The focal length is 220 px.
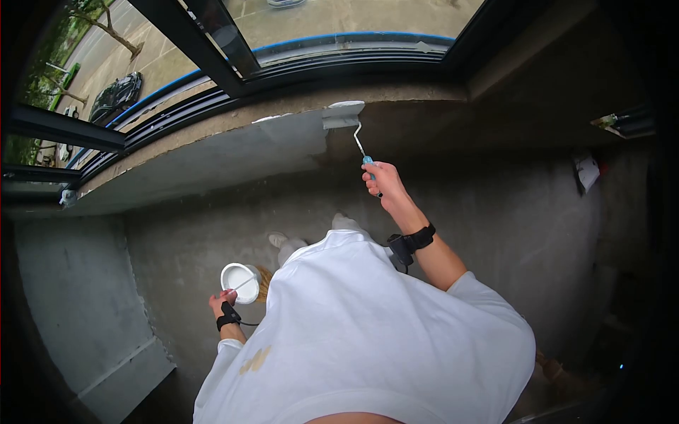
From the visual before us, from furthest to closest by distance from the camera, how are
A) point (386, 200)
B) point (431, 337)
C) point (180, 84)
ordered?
point (180, 84) → point (386, 200) → point (431, 337)

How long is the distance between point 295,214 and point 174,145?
3.947 feet

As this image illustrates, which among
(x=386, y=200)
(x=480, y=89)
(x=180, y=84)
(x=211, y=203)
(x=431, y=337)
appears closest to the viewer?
(x=431, y=337)

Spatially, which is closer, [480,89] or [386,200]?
[386,200]

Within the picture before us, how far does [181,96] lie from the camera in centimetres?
56.3

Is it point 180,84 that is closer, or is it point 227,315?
point 227,315

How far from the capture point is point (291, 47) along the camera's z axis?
0.582 meters

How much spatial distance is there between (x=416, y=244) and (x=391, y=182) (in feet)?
0.455

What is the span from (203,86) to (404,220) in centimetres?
73.5

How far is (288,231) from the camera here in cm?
167.1

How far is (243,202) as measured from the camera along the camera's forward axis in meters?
1.745

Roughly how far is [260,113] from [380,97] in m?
0.340

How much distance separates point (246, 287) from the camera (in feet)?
2.723

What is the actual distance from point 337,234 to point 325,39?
63.2 centimetres

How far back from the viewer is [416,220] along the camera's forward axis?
416mm

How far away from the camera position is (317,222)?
5.486 feet

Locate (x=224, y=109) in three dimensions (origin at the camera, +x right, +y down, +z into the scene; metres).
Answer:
(-0.318, -0.275, 0.542)

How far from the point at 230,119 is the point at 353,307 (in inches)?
22.93

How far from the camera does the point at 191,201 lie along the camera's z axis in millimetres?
1720

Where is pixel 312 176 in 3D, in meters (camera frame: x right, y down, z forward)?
(-0.160, -0.209, 1.729)

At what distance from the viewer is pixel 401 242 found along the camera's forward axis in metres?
0.431

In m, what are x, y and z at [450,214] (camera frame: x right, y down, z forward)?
(1.059, 0.107, 1.757)

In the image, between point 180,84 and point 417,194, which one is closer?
point 180,84
